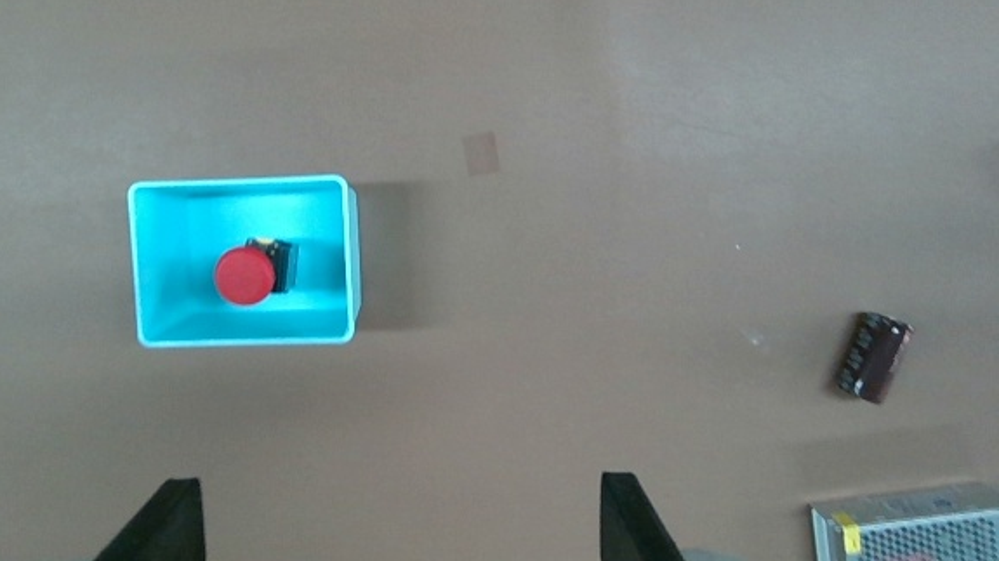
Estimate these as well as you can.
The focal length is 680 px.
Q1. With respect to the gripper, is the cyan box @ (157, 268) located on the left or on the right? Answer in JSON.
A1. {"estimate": "left"}

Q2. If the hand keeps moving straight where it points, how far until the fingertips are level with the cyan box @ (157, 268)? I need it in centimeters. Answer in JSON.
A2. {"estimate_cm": 29.9}

